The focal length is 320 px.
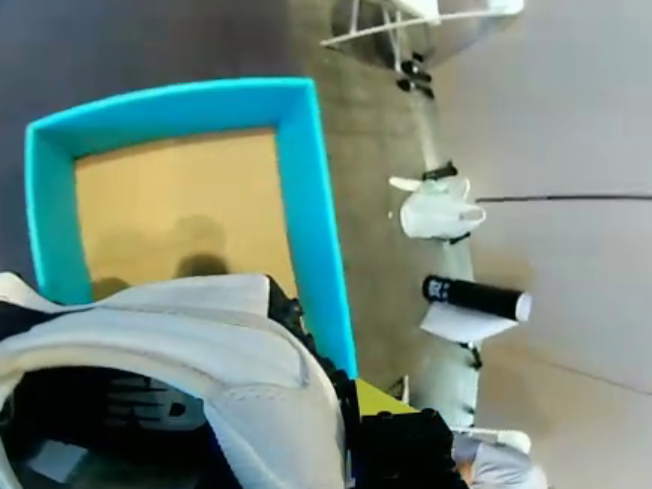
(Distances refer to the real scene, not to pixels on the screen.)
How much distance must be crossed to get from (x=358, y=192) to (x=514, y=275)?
2.757 feet

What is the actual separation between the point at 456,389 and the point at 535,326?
0.76m

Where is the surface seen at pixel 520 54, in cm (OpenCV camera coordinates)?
(76.4, -77.5, 91.4)

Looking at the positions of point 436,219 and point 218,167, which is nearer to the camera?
point 218,167

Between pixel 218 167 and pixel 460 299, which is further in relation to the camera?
pixel 460 299

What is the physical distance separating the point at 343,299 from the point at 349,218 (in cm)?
105.6

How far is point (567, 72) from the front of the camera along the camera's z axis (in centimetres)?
76.8

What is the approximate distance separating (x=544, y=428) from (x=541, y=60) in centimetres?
180.5

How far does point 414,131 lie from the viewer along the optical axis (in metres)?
1.51

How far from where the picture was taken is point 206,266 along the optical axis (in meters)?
0.39

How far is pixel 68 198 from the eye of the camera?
28.5 cm

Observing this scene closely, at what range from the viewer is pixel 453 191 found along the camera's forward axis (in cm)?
131.4

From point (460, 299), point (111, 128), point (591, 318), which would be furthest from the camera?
point (460, 299)

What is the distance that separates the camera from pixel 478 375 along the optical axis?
5.565 feet

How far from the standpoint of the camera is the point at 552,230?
1063mm

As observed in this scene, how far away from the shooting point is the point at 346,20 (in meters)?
1.33

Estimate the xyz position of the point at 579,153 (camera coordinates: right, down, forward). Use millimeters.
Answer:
(925, -355, 851)
